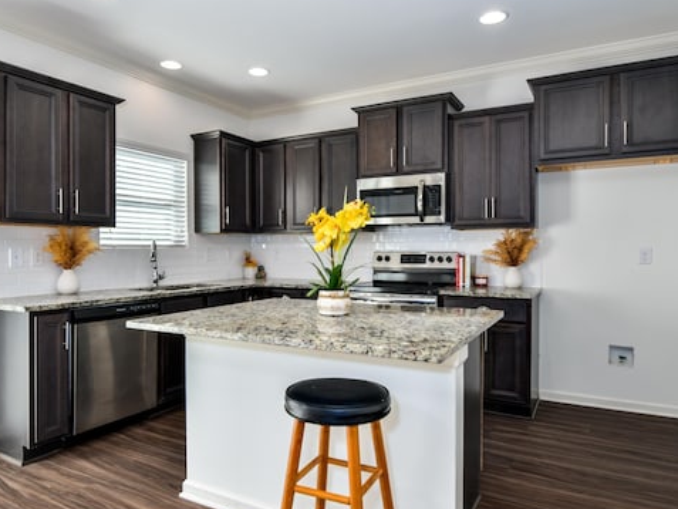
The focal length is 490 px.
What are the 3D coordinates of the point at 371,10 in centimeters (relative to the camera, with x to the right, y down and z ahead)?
(21, -157, 320)

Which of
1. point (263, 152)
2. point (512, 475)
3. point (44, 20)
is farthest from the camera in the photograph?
point (263, 152)

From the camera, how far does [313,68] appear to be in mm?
4226

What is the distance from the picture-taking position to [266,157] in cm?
508

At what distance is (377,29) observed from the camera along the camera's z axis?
348cm

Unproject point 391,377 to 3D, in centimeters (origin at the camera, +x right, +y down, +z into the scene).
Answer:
(21, 49, 195)

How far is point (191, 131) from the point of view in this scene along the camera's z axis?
4747 mm

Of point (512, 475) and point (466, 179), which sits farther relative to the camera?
point (466, 179)

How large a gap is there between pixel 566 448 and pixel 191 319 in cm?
244

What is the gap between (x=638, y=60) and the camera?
379 cm

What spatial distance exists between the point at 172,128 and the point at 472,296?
121 inches

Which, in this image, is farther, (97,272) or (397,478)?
(97,272)

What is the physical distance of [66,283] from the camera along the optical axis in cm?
342

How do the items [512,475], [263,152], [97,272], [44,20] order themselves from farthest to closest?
[263,152] → [97,272] → [44,20] → [512,475]

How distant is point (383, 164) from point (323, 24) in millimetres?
1325

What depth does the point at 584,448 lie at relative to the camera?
3090 millimetres

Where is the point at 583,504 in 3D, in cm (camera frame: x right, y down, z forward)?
(118, 121, 241)

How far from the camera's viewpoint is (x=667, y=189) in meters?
3.69

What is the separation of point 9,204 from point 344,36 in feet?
8.19

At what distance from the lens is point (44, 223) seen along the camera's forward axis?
3.13 meters

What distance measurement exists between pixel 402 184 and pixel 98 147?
2406 millimetres

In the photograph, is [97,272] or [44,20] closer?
[44,20]

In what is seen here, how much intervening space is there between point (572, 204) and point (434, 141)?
1.20 meters
